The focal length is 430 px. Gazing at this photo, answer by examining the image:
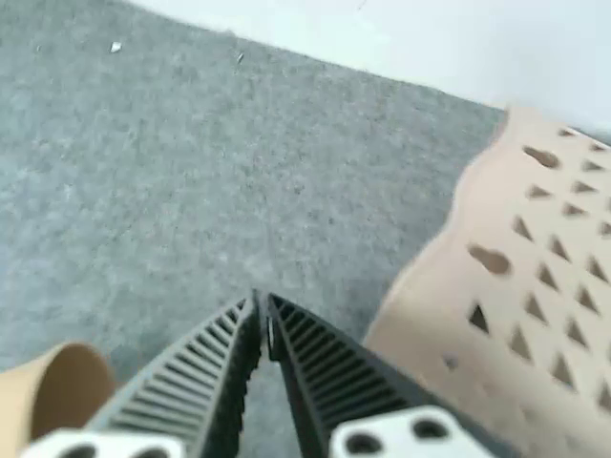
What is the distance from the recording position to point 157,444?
71 mm

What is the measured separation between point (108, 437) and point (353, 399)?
4.4 cm

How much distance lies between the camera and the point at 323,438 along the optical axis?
77mm

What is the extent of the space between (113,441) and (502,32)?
0.999ft

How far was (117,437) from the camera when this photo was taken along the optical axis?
0.072 meters

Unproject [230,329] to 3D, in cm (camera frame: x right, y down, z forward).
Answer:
(-1.6, 2.5, 10.8)

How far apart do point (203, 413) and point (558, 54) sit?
30.4cm

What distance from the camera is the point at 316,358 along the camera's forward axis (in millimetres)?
97

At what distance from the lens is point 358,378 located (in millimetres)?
91

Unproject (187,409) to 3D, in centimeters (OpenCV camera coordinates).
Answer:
(-2.1, 3.5, 8.2)

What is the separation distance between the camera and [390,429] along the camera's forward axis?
0.072m

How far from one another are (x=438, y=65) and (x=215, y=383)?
11.30 inches

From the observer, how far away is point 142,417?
0.263 feet

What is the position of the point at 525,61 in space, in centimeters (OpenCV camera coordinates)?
(14.9, -10.8, 28.3)

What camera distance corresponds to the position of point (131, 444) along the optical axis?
0.071m

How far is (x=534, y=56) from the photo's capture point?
279 mm

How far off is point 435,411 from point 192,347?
0.054 metres
